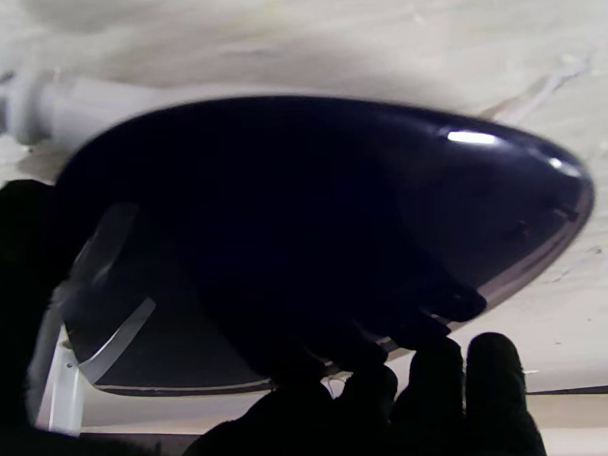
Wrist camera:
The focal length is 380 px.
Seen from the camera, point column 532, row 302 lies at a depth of 182 millimeters.
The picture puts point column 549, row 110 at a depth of 86 millimeters.
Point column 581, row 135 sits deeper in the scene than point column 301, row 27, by 27 millimeters.
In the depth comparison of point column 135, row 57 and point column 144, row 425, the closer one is point column 135, row 57.
